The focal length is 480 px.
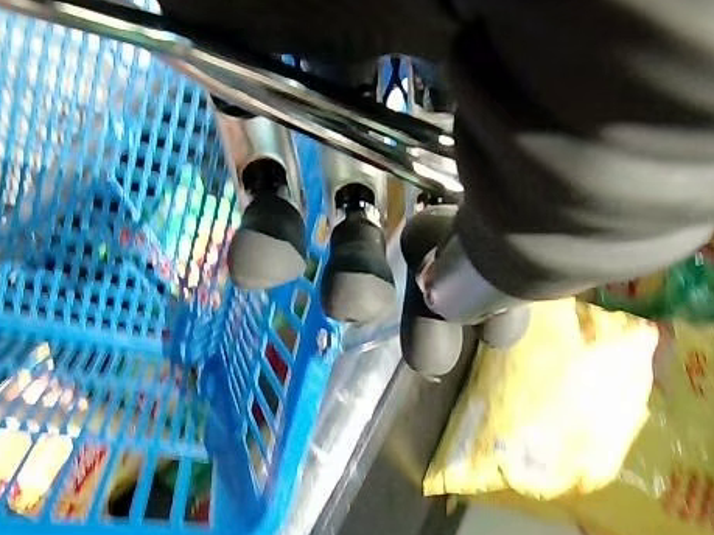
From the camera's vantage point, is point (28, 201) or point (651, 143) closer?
point (651, 143)

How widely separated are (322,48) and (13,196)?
15.17 inches

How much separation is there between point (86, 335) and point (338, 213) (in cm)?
34.4

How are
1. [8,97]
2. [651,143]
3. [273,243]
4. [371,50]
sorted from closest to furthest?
1. [651,143]
2. [371,50]
3. [273,243]
4. [8,97]

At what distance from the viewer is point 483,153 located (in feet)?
0.223

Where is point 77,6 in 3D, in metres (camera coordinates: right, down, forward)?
(-0.051, -0.047, 0.096)

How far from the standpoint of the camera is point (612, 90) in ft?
0.171

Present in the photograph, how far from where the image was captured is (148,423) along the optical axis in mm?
341

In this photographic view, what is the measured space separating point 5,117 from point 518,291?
404 millimetres

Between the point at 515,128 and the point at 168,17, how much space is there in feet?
0.216

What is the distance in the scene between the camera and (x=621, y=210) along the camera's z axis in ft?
0.197

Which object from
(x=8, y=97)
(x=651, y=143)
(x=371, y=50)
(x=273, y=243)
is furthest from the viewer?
(x=8, y=97)

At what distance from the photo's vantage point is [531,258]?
0.239ft

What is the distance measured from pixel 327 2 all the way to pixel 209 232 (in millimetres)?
366

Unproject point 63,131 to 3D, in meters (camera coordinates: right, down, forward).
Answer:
(-0.216, -0.098, 0.375)

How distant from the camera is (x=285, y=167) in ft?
0.448

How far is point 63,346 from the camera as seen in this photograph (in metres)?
0.391

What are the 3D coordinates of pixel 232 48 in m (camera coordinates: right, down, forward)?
(-0.023, -0.039, 0.095)

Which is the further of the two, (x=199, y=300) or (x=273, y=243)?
(x=199, y=300)

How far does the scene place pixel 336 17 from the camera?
7.5 cm

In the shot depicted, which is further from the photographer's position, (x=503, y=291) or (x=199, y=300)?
(x=199, y=300)

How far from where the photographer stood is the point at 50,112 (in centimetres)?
36.9

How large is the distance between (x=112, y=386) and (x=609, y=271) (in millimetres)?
382
